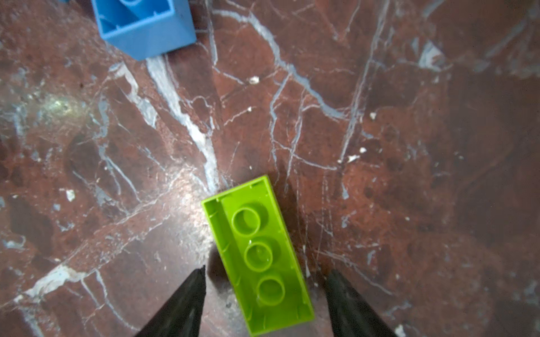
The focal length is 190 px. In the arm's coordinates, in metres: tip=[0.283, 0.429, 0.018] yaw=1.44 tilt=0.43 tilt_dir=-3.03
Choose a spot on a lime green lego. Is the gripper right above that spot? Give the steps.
Lime green lego: pixel (242, 212)
Where the gripper would land: (260, 278)
Error right in the picture: about -0.008 m
Error up in the picture: about 0.031 m
Picture right, in the arm's axes = (cos(yaw), sin(yaw)) = (cos(1.44), sin(1.44)) = (0.130, 0.991)
Picture up, in the arm's axes = (-sin(yaw), cos(yaw)) = (-0.991, 0.130)
Move = error right * picture right + error up * picture up = -0.008 * (0.130, 0.991) + 0.031 * (-0.991, 0.130) = (-0.032, -0.004) m
Goal = tip + move = (0.283, 0.429) + (-0.032, -0.004) = (0.251, 0.425) m
Length of the move = sqrt((-0.032)^2 + (-0.004)^2) = 0.032 m
Lined up (within 0.02 m)? 0.032 >= 0.02, so no
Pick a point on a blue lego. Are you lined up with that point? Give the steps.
Blue lego: pixel (147, 27)
Where the gripper would land: (260, 278)
Error right in the picture: about -0.043 m
Error up in the picture: about 0.104 m
Picture right, in the arm's axes = (cos(yaw), sin(yaw)) = (cos(1.44), sin(1.44)) = (0.130, 0.991)
Picture up, in the arm's axes = (-sin(yaw), cos(yaw)) = (-0.991, 0.130)
Move = error right * picture right + error up * picture up = -0.043 * (0.130, 0.991) + 0.104 * (-0.991, 0.130) = (-0.109, -0.029) m
Goal = tip + move = (0.283, 0.429) + (-0.109, -0.029) = (0.174, 0.400) m
Length of the move = sqrt((-0.109)^2 + (-0.029)^2) = 0.113 m
Lined up (within 0.02 m)? 0.113 >= 0.02, so no
